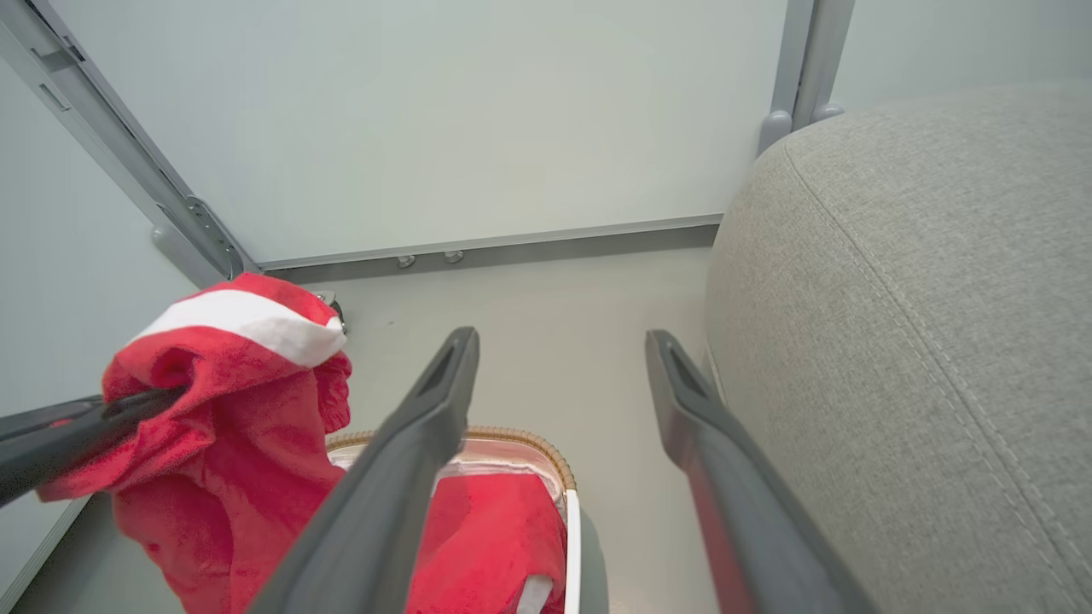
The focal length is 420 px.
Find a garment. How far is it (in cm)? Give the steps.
Location: (222, 476)
Endpoints: (138, 541), (314, 296)
Size in the image = sqrt((314 - 138)^2 + (541 - 296)^2) = 302 px
Real size ≈ 13.8 cm
Distance from the camera = focal length * real size / size in the image = 420 * 13.8 / 302 = 19.2 cm
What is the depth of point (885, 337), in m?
0.203
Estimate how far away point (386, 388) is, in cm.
68.9
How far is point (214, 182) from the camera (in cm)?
73.2
